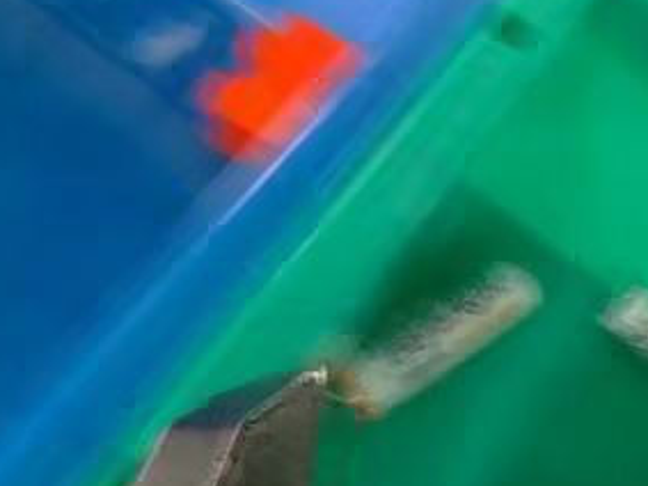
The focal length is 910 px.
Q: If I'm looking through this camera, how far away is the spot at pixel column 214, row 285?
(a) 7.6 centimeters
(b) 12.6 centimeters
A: b
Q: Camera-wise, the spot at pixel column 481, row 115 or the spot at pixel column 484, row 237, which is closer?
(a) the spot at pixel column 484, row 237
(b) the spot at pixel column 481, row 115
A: b
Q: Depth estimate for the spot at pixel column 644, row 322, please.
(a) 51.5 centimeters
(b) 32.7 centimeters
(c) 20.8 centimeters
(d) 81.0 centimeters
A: c
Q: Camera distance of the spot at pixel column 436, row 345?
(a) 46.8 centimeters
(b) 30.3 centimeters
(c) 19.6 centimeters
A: c
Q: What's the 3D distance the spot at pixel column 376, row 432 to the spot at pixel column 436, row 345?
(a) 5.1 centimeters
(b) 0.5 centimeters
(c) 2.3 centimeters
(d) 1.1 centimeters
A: c
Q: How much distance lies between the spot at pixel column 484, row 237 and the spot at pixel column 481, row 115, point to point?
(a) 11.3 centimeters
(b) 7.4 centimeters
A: b
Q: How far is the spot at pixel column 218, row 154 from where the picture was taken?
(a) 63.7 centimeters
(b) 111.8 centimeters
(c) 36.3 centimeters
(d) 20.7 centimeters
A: d
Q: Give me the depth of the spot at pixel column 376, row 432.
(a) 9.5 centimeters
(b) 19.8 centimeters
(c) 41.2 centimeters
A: b
